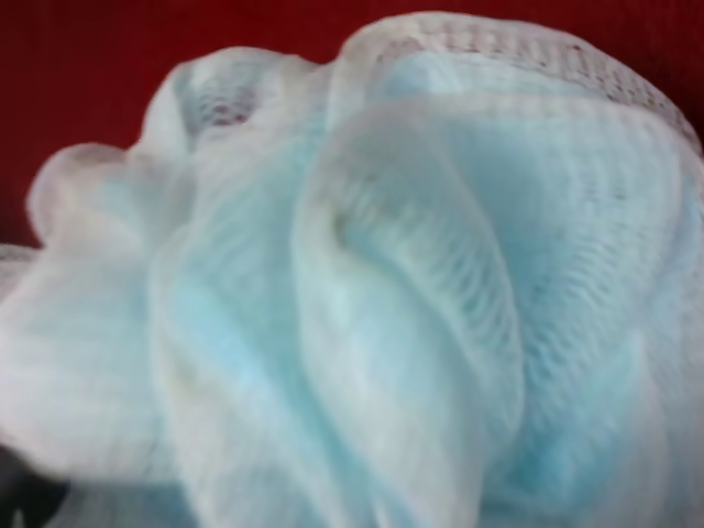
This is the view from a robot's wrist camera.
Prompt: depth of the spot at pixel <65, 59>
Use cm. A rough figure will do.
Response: 16

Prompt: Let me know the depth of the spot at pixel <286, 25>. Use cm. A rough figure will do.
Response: 16

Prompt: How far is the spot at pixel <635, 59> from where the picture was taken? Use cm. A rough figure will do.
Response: 16

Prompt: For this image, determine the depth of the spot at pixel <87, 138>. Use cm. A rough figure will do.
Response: 17

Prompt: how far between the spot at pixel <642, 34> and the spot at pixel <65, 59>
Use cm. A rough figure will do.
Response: 14

